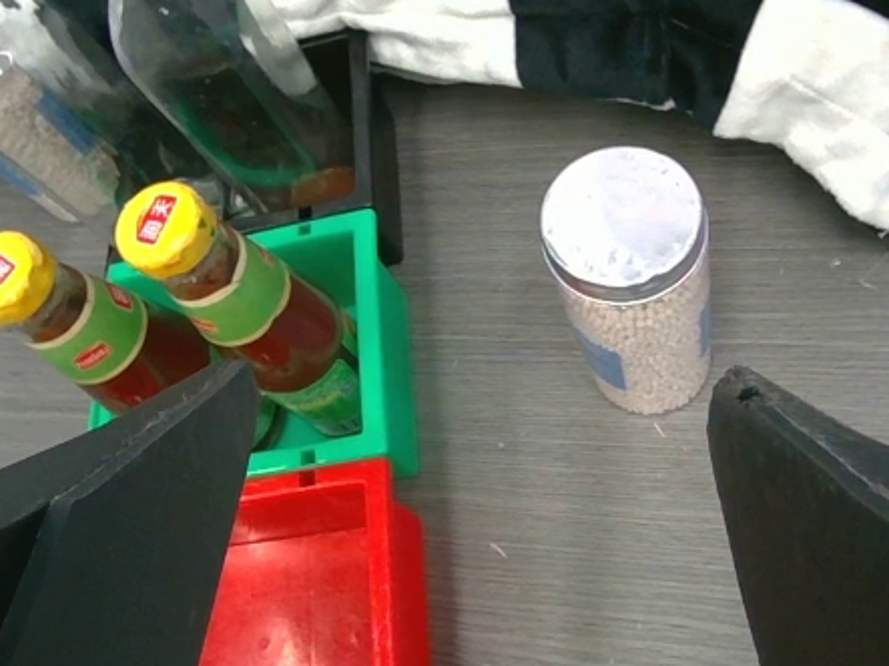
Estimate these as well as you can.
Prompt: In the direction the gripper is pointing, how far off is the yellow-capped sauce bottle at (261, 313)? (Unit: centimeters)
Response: Roughly 12.1 centimeters ahead of the tips.

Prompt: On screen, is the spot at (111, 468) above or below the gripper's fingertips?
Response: In the picture, the spot at (111, 468) is below the gripper's fingertips.

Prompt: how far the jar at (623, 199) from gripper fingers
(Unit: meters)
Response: 0.168 meters.

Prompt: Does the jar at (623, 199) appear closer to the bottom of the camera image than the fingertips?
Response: No.

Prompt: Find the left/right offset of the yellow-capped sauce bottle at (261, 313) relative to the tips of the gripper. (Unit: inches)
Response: That's 3.3 inches left.

